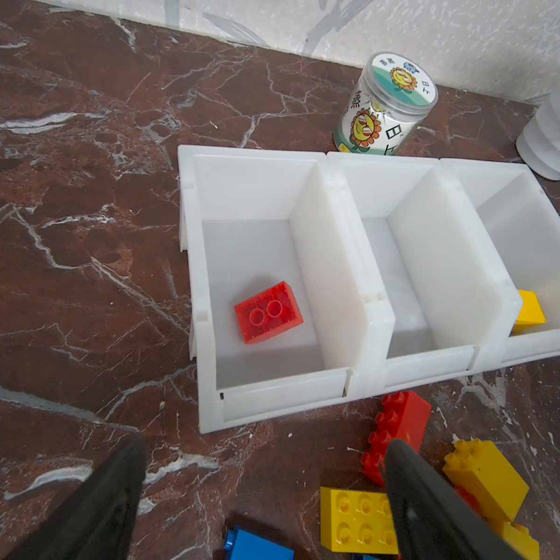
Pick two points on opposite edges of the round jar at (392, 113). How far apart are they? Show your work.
Actual size: about 7.5 cm
Opposite edges: (352, 94), (416, 124)
Size in the image = sqrt((416 - 352)^2 + (124 - 94)^2) = 71 px
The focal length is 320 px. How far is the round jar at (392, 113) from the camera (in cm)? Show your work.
Depth = focal length * actual size / size in the image = 320 * 7.5 / 71 = 33.8 cm
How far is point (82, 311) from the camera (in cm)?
24.2
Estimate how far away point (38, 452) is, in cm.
20.0
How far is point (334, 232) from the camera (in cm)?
23.8
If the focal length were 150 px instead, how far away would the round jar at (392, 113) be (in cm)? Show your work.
Depth = focal length * actual size / size in the image = 150 * 7.5 / 71 = 15.8 cm
